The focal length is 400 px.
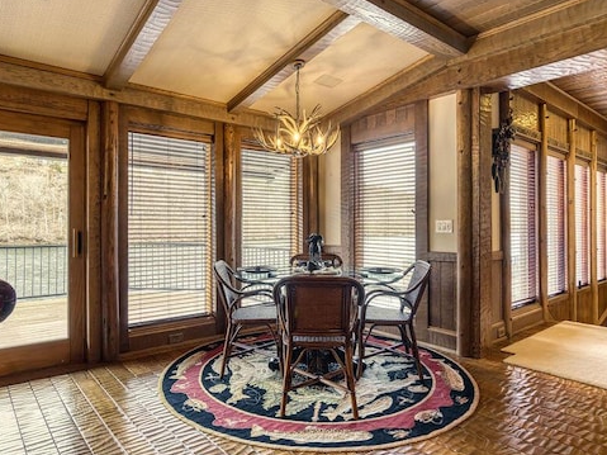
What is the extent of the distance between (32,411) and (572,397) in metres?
3.74

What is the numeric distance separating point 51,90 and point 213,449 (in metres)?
3.05

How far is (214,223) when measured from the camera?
4296 millimetres

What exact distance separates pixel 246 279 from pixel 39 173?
205 cm

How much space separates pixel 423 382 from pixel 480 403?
446mm

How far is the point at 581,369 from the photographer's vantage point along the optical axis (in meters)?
3.43

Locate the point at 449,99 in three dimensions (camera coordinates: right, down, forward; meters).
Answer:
(1.42, -1.25, 3.93)

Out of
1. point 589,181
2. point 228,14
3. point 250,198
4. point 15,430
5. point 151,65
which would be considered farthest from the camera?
point 589,181

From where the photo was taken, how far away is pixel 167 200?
4.03 meters

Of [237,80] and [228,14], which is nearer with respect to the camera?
[228,14]

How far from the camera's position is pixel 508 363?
361cm

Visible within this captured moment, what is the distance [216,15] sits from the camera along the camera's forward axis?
9.65 feet

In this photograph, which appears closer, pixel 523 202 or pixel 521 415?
pixel 521 415

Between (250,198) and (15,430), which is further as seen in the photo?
(250,198)

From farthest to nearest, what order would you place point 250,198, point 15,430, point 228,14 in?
1. point 250,198
2. point 228,14
3. point 15,430

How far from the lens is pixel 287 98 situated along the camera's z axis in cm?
447

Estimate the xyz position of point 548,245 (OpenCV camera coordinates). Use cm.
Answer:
(304, 22, 505)

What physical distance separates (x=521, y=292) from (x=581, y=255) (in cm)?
191

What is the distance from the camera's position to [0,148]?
126 inches

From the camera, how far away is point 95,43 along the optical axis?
306 centimetres

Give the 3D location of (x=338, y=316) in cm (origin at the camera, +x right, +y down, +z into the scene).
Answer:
(23, 58, 261)

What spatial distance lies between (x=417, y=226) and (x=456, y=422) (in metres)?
2.08

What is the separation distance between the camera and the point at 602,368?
3.45 metres
